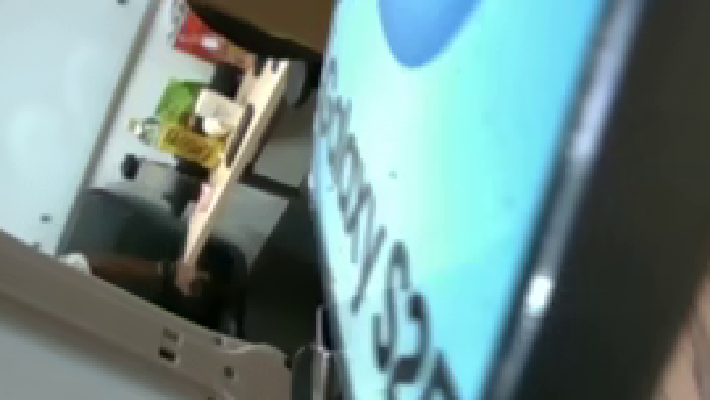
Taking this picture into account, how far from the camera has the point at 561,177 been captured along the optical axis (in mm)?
35

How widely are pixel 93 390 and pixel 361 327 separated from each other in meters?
0.29

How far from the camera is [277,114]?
2.20 meters

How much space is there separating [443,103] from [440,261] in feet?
0.03

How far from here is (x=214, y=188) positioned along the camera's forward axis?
2.43 meters

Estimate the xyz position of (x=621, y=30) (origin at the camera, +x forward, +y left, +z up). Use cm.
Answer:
(3.3, -1.0, 0.6)

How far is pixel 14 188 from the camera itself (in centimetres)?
289.3

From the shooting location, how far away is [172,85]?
8.895 feet

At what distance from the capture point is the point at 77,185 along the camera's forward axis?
2922 millimetres

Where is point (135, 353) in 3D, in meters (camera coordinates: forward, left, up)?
(0.335, 0.088, -0.062)

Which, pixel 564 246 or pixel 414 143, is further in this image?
pixel 414 143

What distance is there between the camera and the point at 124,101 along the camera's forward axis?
2814 millimetres

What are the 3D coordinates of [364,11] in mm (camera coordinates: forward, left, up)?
(83, -1, 18)

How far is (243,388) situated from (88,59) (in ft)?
8.60

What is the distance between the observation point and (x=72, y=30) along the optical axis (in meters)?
2.74

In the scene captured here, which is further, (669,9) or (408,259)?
(408,259)

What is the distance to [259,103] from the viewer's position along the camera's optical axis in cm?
223.8

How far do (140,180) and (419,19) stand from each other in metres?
2.61

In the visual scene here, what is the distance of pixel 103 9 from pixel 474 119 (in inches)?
113.49

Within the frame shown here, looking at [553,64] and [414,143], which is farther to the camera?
[414,143]
